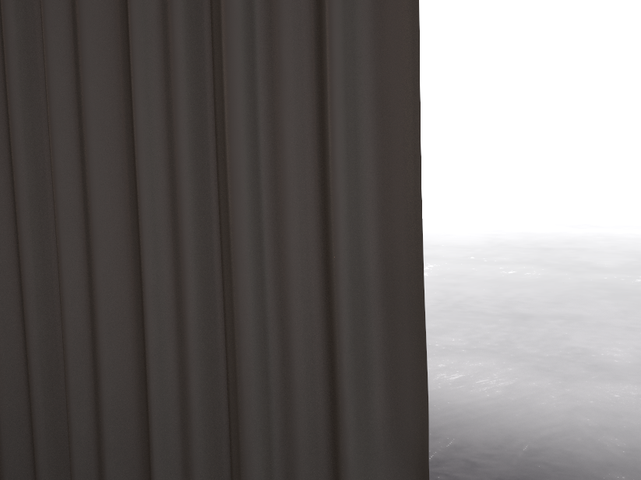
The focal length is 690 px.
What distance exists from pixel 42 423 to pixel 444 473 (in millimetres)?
1498

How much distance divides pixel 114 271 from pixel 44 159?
17 centimetres

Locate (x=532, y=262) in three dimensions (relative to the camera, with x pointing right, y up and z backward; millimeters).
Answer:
(1569, -166, -5126)

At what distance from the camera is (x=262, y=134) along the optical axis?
686mm

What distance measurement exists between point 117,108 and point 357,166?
288 mm

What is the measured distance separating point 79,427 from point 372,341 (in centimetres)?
37

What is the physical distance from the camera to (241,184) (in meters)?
0.68

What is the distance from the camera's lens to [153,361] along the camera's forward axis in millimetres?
760

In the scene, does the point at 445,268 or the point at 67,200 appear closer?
the point at 67,200

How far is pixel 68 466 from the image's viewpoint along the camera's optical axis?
0.87 metres

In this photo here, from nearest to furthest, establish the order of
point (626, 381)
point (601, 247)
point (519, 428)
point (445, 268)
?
point (519, 428) < point (626, 381) < point (445, 268) < point (601, 247)

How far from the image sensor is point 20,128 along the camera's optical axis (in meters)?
0.79

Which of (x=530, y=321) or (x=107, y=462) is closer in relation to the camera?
(x=107, y=462)

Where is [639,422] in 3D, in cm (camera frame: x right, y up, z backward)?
(109, -62, -241)

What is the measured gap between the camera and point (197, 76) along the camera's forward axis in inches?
28.2

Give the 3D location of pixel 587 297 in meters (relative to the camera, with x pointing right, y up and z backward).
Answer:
(1.57, -0.34, -4.09)

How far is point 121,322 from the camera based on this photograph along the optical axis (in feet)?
2.57

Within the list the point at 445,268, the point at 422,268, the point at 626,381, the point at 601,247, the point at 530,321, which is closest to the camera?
the point at 422,268

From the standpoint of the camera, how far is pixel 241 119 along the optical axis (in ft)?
2.21

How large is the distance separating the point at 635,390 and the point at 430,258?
2.71m

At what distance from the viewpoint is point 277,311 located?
0.71 meters

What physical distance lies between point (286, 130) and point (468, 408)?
2.08 metres

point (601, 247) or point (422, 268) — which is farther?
point (601, 247)
